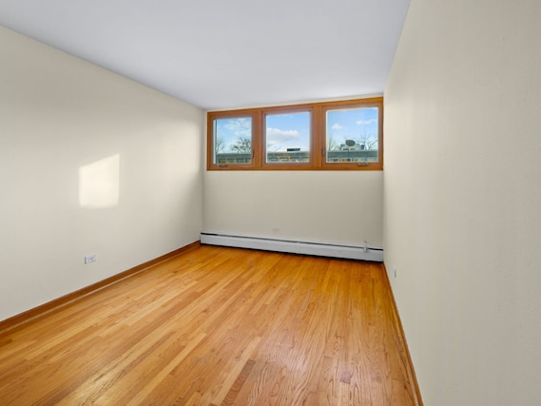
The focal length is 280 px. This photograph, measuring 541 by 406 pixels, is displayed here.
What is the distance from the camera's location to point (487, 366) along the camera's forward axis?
76 centimetres

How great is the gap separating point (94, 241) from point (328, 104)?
12.5 ft

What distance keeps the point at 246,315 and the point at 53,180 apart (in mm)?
2272

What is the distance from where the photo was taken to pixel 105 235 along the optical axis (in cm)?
322

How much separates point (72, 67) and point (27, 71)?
0.46 m

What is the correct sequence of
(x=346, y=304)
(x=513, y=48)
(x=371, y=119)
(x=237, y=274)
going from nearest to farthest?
1. (x=513, y=48)
2. (x=346, y=304)
3. (x=237, y=274)
4. (x=371, y=119)

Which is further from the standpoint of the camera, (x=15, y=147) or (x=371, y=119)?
(x=371, y=119)

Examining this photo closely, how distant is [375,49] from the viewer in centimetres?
281

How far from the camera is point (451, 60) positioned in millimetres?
1099

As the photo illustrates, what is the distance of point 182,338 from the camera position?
2208 millimetres

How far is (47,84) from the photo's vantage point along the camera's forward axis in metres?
2.55

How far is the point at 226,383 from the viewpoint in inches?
67.6

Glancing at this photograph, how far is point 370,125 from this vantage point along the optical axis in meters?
4.37

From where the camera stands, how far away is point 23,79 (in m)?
2.37

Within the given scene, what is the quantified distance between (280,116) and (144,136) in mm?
2265

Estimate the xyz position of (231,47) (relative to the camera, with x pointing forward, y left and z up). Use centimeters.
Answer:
(267, 38, 150)

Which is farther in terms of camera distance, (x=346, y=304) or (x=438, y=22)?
(x=346, y=304)

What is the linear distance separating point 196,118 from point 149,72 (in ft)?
5.55

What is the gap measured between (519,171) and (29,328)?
3.30 meters

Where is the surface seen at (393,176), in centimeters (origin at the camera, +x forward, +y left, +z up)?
(299, -129, 28)

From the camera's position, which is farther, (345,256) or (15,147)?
(345,256)

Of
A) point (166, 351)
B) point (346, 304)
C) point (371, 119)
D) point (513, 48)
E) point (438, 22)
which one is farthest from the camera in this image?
point (371, 119)

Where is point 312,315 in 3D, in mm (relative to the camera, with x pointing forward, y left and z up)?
(2616, -386, -1045)
